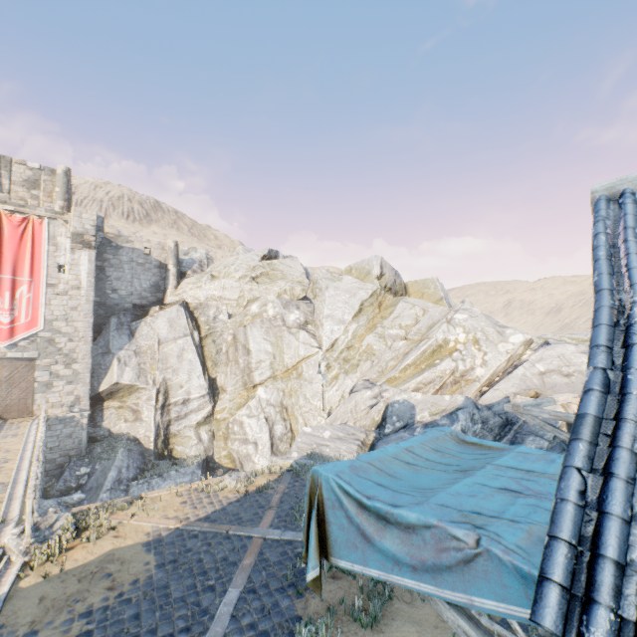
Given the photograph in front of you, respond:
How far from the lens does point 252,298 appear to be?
29.5m

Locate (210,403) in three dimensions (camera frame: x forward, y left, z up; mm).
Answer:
(24828, 8418, -6634)

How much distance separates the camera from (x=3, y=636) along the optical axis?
5.33 metres

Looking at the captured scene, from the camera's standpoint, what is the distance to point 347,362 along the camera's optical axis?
23125 mm

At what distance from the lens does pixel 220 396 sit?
1002 inches

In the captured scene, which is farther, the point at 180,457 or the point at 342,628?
the point at 180,457

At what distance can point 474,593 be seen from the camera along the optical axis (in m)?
2.69

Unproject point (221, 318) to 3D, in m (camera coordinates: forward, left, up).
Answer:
(28.95, 8.82, -0.05)

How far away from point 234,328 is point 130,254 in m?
11.3

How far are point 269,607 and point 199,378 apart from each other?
21.5m

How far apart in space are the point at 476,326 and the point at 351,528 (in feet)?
56.8

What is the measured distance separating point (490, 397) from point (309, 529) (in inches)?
544

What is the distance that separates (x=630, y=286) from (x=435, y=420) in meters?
13.1

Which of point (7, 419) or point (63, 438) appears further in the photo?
point (63, 438)

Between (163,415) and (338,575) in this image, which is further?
(163,415)

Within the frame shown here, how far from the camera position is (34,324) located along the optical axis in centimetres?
2145

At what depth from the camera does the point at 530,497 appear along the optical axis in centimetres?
346

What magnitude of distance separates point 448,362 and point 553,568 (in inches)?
653

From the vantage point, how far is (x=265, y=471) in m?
11.8

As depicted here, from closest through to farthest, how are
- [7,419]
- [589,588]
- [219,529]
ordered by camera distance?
[589,588] < [219,529] < [7,419]

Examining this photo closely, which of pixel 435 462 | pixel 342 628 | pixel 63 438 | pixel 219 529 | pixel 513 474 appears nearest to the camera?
pixel 513 474

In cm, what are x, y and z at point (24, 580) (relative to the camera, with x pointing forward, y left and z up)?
(659, 609, -543)

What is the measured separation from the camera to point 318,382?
22.4 meters
